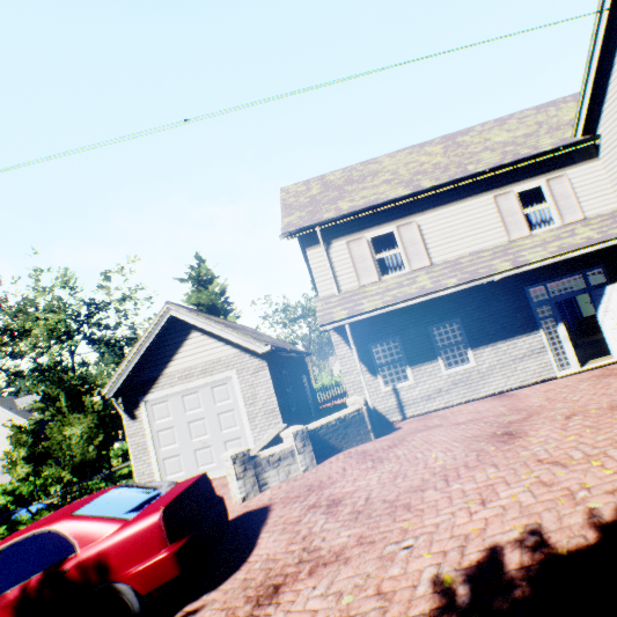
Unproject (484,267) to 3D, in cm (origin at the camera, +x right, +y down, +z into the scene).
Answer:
(529, -121, 1103)

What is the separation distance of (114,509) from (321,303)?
8.47 metres

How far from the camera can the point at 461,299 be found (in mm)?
11880

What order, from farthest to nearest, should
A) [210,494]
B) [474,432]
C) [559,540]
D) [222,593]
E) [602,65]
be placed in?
[602,65], [474,432], [210,494], [222,593], [559,540]

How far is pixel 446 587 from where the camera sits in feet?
9.55

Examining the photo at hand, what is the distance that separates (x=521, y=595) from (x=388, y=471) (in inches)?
142

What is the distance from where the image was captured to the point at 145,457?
12.4 meters

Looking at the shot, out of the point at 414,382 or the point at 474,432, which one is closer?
the point at 474,432

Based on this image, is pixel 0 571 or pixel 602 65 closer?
pixel 0 571

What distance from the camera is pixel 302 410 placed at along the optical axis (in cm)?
1625

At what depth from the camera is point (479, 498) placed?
13.9 feet

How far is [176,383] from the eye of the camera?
41.5 ft

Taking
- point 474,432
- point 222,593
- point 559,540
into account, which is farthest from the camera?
point 474,432

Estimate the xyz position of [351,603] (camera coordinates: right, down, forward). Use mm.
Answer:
(364, 2502, 3070)

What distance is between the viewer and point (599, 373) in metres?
10.3

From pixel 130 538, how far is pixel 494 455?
195 inches

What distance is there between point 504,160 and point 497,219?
2047 mm

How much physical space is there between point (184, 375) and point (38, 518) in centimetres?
623

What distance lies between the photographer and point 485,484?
14.9 ft

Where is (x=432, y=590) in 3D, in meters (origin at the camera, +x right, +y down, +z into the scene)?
(1.00, 2.29, 2.92)

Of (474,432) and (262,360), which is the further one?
(262,360)

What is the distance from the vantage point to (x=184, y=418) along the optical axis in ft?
41.1

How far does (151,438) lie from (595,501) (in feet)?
40.6
